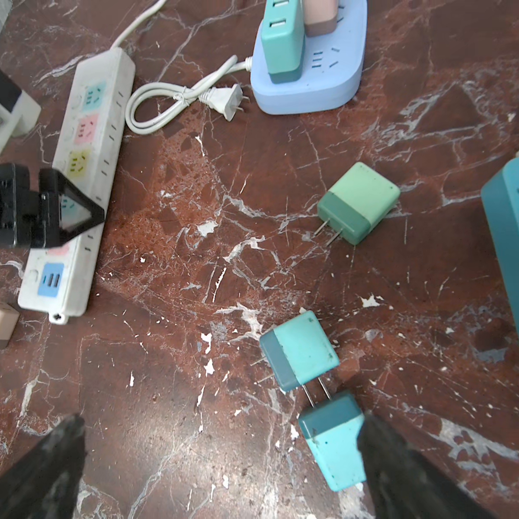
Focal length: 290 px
<question>Should someone who says the teal charger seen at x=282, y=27 appears right of the gripper in the wrist camera view be corrected?</question>
<answer>no</answer>
<question>If the gripper must move toward the teal charger, should it shift right or left in the camera image?</question>
<answer>right</answer>
